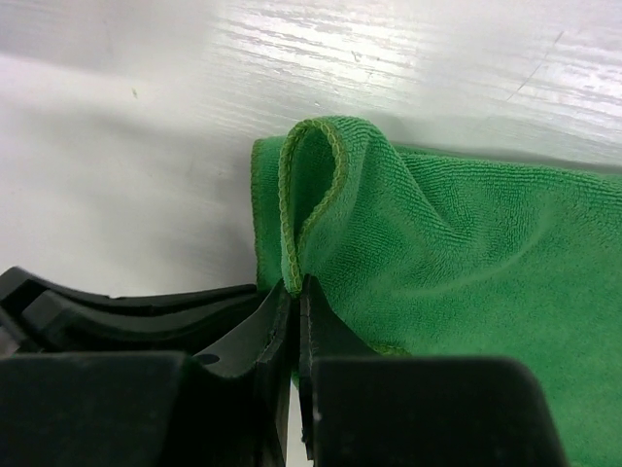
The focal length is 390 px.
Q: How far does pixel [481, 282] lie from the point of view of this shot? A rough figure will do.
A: 17 centimetres.
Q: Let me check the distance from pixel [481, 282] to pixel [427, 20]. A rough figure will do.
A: 11 centimetres.
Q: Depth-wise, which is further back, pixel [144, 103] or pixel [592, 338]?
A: Pixel [144, 103].
